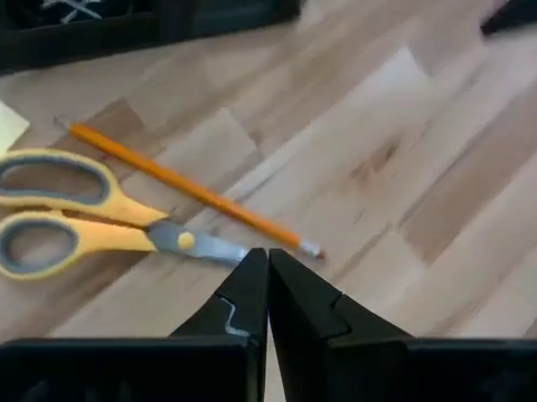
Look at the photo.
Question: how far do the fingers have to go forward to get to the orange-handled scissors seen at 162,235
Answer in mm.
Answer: About 102 millimetres along the axis.

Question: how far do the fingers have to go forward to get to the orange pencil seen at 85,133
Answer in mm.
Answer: About 121 millimetres along the axis.

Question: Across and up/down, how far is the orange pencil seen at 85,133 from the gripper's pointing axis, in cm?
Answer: To center the orange pencil seen at 85,133 on the tool axis, the gripper moves 10.4 centimetres to the left and 2.2 centimetres up.

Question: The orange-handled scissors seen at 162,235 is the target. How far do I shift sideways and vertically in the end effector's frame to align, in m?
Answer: Shift 0.058 metres to the left and 0.036 metres down.

